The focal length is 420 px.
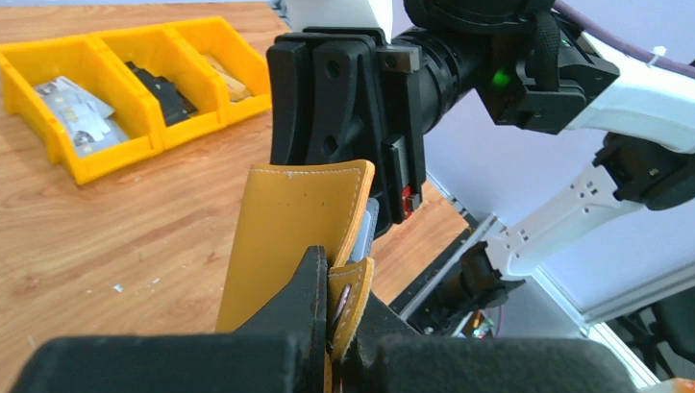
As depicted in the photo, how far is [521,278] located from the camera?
588 millimetres

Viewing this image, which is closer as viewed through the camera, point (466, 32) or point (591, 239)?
point (466, 32)

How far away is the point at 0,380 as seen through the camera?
0.104 ft

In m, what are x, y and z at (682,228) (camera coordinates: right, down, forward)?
(0.585, 0.056, 0.729)

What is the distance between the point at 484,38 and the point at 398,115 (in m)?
0.096

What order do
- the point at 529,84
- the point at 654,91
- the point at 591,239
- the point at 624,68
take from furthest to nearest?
the point at 591,239 → the point at 654,91 → the point at 624,68 → the point at 529,84

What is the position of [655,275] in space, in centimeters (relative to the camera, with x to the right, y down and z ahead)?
(57.9, 14.9, 78.0)

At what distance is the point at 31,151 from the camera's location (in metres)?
0.503

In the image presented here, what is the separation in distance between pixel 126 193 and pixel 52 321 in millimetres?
181

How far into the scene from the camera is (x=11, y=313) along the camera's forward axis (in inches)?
15.62

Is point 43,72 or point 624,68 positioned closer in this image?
point 624,68

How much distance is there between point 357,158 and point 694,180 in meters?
0.389

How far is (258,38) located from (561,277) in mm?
828

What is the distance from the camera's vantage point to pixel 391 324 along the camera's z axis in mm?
86

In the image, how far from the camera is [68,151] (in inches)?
18.31

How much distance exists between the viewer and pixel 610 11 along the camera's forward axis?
68.7 cm

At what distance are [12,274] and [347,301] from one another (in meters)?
0.475

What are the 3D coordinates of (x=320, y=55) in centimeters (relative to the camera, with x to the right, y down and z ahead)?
(-1.2, -6.0, 17.9)

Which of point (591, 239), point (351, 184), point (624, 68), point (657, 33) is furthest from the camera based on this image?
point (591, 239)

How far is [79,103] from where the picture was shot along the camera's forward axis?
53.9cm

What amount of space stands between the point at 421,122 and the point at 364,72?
0.045 meters

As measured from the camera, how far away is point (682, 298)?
2118mm

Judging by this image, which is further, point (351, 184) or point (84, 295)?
point (84, 295)
